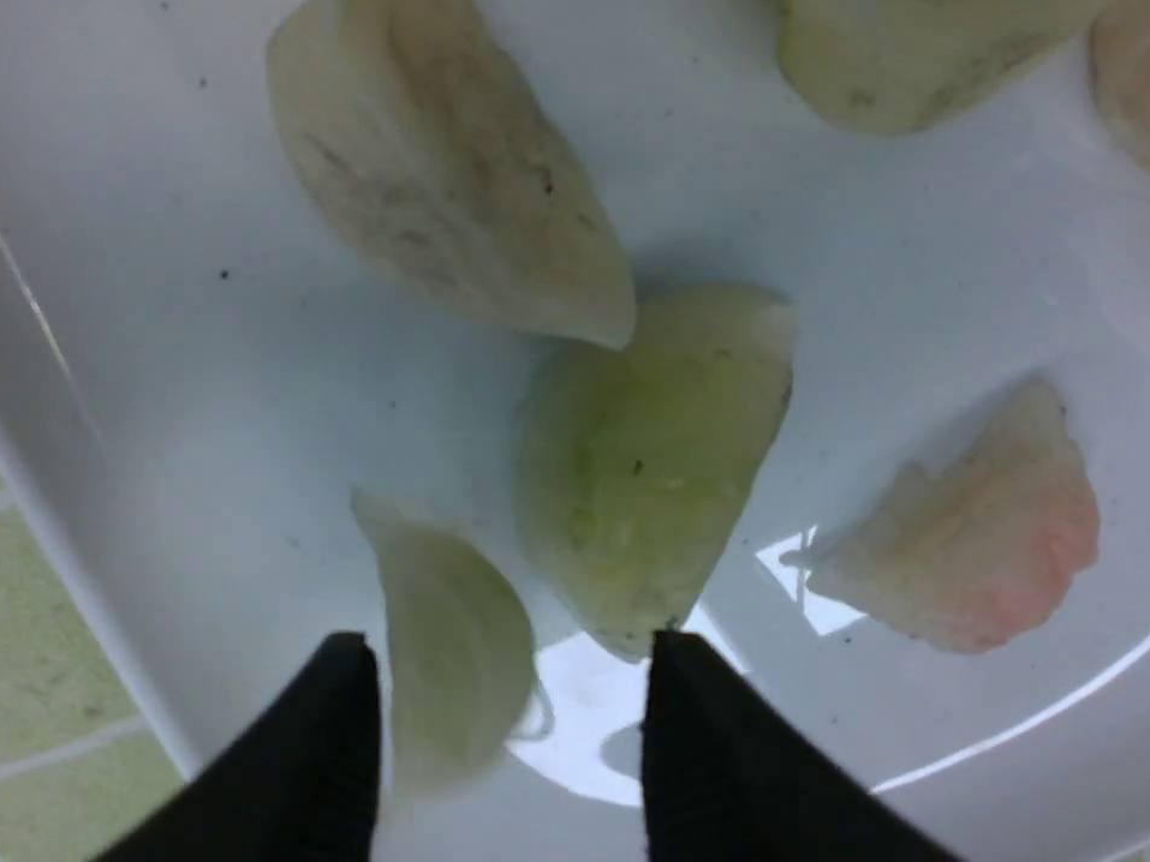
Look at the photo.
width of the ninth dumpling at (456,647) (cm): 2.2
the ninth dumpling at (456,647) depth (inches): 6.3
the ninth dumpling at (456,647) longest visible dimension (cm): 3.9
